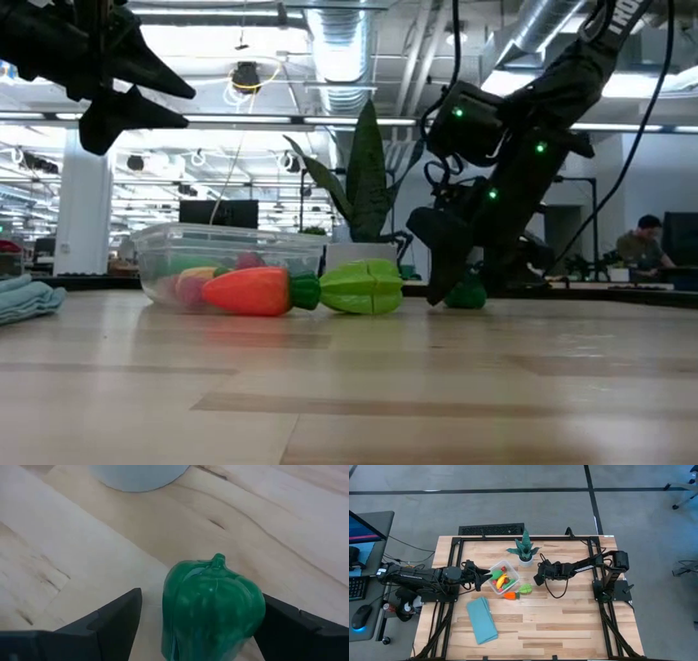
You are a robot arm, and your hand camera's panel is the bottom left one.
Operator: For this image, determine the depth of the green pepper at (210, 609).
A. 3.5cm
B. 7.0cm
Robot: B
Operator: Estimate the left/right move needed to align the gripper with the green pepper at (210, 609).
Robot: 0.3cm to the right
